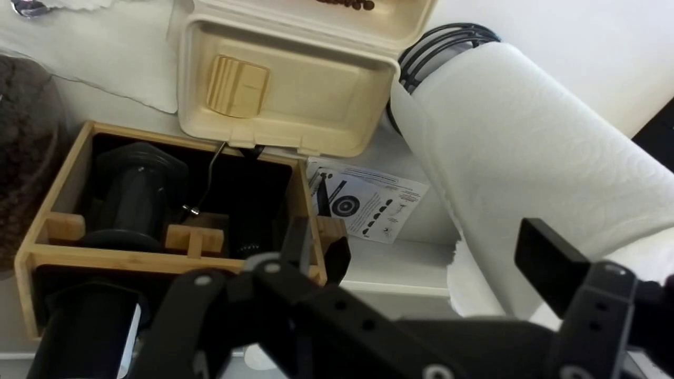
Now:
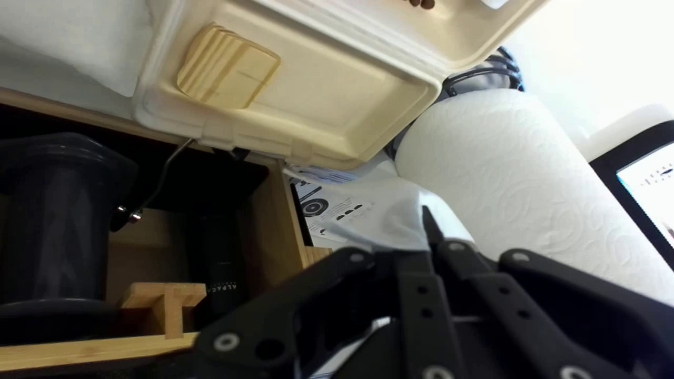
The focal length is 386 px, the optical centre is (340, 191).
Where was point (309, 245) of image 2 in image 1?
[325, 220]
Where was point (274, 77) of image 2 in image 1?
[270, 85]
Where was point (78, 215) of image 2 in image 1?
[145, 193]
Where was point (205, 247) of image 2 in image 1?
[239, 223]
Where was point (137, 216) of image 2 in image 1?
[195, 212]
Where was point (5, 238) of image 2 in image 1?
[102, 208]
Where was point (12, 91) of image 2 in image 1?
[111, 124]
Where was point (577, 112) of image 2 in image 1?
[585, 74]
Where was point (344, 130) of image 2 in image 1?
[344, 125]
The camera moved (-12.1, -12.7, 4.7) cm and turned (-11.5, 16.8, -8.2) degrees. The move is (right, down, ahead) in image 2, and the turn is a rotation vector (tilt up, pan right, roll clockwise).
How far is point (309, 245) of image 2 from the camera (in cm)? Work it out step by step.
Same point in image 1: (325, 220)
Lens distortion: small
Without the rotation = (325, 220) rotated by (11.5, -16.8, 8.2) degrees = (208, 130)
Shift in y = 130 - 245 = -115 px
Pixels from centre = 130 - 191 = -61 px
Depth = (focal length · move down - pixels from centre · move ahead) / shift = (386 · (-12.7) - (-61) · 4.7) / (-115) = (-4902.2 - (-286.7)) / (-115) = -4615.5 / (-115) = 40.1 cm
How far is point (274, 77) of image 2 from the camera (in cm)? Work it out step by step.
Same point in image 1: (270, 85)
Lens distortion: small
Without the rotation = (270, 85) rotated by (11.5, -16.8, 8.2) degrees = (156, -41)
Shift in x = 156 - 274 = -118 px
Pixels from centre = 156 - 340 = -184 px
Depth = (focal length · move right - pixels from centre · move ahead) / shift = (386 · (-12.1) - (-184) · 4.7) / (-118) = (-4670.6 - (-864.8)) / (-118) = -3805.8 / (-118) = 32.3 cm
